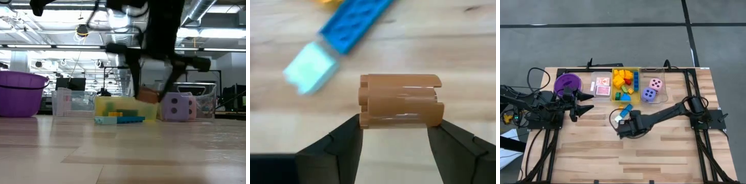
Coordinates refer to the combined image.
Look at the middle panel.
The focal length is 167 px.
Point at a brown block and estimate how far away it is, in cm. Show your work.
Pixel: (401, 100)
Endpoints: (358, 102), (437, 99)
Size in the image = √((437 - 358)² + (102 - 99)²) = 79 px
Physical size ≈ 4.0 cm
Depth = focal length · physical size / size in the image = 167 · 4.0 / 79 = 8.5 cm
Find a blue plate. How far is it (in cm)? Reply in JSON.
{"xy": [355, 23], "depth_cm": 15.1}
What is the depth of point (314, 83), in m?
0.156
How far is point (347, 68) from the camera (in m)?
0.164
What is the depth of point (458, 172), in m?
0.070
